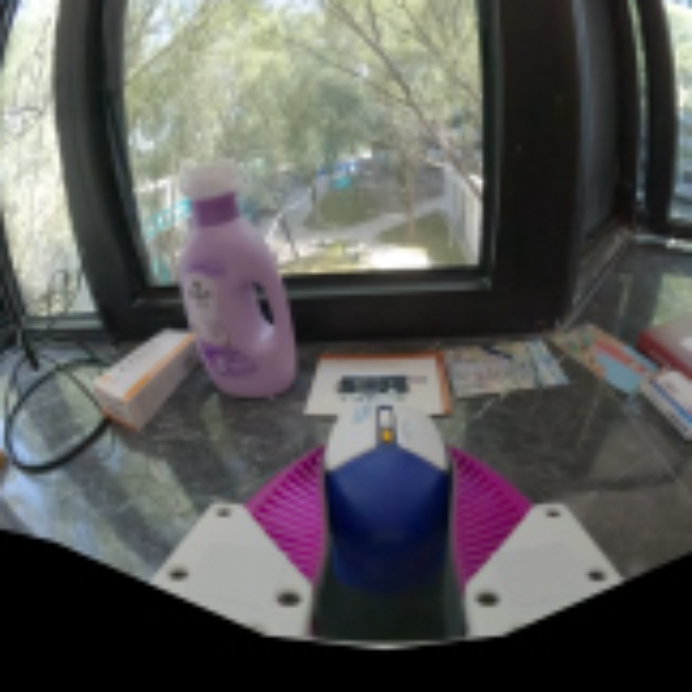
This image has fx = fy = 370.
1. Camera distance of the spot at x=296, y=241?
~0.511 metres
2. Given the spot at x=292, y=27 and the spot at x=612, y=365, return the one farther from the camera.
the spot at x=612, y=365
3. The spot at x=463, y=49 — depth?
~0.337 metres
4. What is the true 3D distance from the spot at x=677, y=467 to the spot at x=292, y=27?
~0.682 metres
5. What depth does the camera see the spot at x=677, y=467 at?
~0.250 metres
